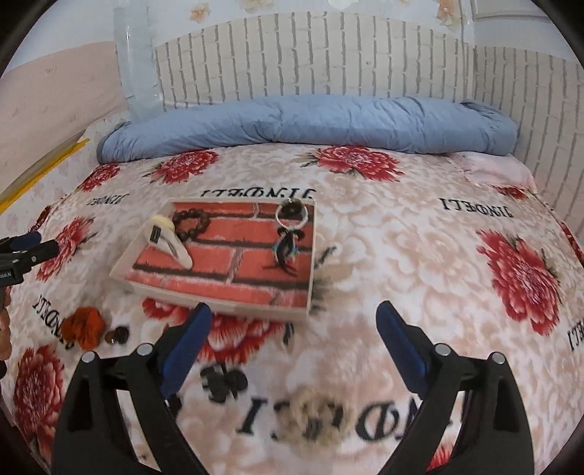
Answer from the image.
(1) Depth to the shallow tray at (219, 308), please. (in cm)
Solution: 27.2cm.
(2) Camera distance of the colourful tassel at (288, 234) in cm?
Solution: 36.5cm.
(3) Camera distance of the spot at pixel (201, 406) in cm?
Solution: 18.8cm.
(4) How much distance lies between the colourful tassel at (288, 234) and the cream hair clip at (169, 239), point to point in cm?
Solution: 21.0cm.
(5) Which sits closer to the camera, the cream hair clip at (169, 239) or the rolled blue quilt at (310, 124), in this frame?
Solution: The cream hair clip.
